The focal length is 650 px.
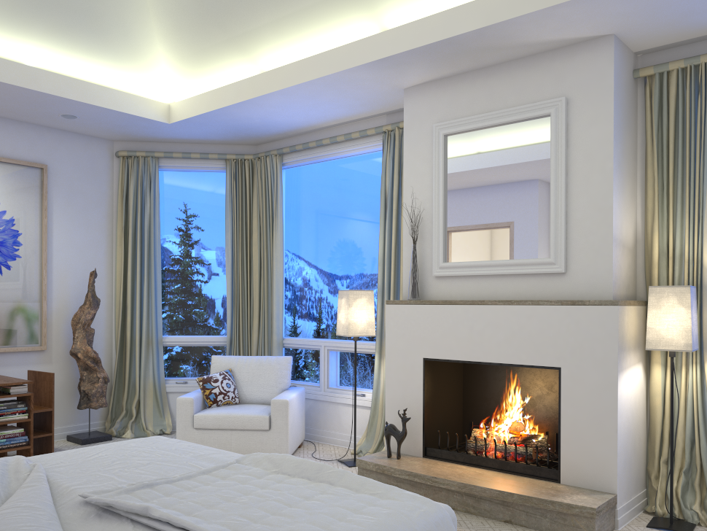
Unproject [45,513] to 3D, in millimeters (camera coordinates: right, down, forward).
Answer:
(-803, 644, 1650)

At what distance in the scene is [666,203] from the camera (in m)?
3.48

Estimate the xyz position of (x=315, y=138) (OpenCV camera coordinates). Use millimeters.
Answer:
(-309, -1020, 5296)

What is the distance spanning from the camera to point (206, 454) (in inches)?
96.9

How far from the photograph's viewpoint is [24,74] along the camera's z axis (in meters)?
4.28

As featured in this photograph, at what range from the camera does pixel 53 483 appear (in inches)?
79.6

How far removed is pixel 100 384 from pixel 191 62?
8.43 feet

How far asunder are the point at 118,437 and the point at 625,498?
3912 millimetres

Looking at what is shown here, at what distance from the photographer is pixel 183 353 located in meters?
5.61

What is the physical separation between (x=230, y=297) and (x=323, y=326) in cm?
92

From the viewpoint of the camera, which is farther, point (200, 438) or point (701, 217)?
point (200, 438)

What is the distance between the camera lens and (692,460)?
3.31 meters

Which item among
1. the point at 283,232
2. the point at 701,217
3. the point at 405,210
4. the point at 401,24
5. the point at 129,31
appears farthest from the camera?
the point at 283,232

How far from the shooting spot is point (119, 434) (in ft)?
17.3

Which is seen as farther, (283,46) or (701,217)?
(283,46)

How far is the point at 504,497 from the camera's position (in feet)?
10.4

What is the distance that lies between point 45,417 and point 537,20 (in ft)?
13.4

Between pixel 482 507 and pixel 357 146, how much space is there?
2.81 meters

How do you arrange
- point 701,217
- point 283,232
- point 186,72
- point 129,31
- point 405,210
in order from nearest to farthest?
point 701,217
point 405,210
point 129,31
point 186,72
point 283,232

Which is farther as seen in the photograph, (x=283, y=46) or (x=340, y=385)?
(x=340, y=385)

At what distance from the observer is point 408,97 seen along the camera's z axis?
13.8 feet

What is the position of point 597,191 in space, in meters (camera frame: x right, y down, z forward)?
(1.27, -0.38, 3.39)

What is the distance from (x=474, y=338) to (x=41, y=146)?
12.3ft
